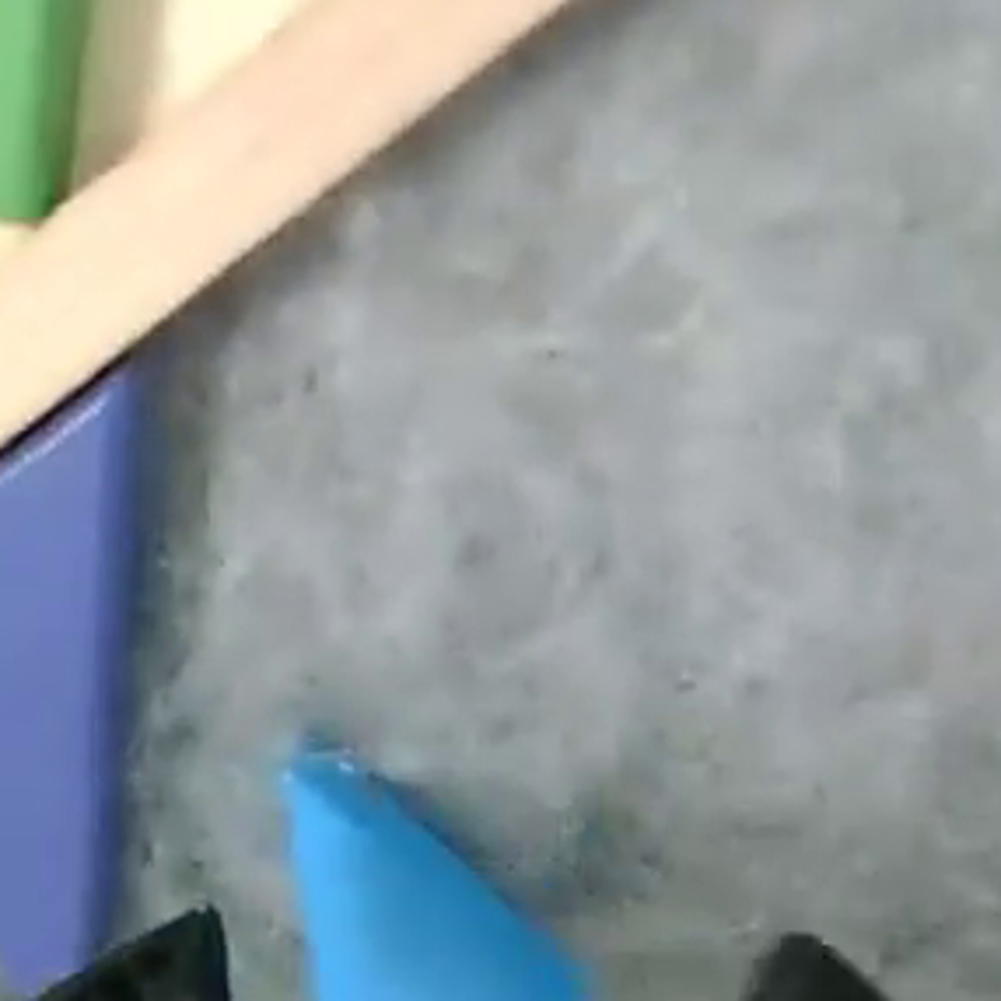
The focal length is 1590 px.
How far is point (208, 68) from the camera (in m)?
0.113
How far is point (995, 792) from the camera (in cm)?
13.6
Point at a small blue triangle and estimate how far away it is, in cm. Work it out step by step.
Position in the image: (446, 992)
Edges: (310, 965), (542, 930)
Span in the image = √((542 - 310)² + (965 - 930)²) = 235 px
Real span ≈ 2.1 cm
Distance from the camera = focal length × real span / span in the image = 1590 × 2.1 / 235 = 14.2 cm
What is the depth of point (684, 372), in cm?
12.2
